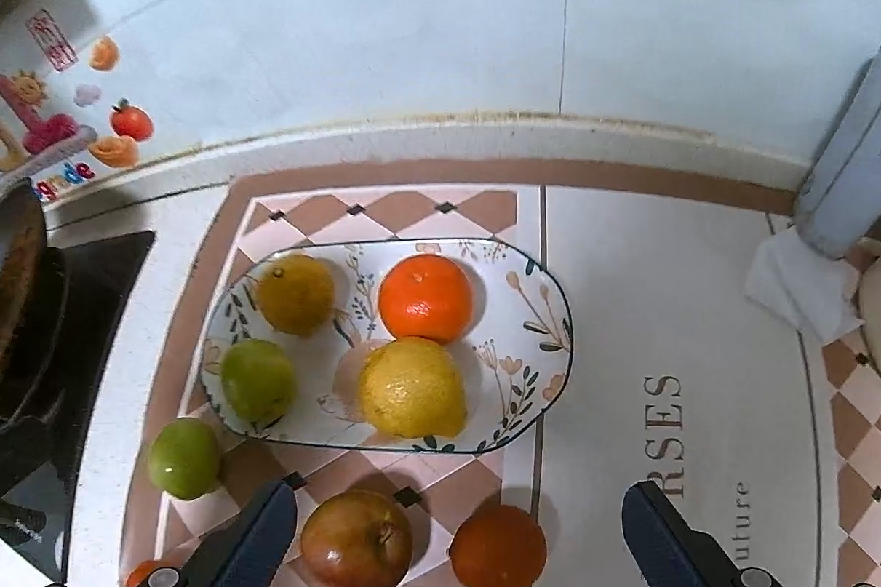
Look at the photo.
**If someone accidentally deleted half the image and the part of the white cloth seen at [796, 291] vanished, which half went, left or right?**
Right.

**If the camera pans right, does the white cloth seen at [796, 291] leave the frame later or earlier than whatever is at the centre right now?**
Later.

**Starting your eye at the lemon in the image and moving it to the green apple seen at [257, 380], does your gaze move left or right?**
Left.

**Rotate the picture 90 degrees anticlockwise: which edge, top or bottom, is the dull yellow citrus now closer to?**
Bottom.

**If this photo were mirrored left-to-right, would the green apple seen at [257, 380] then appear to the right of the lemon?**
Yes.

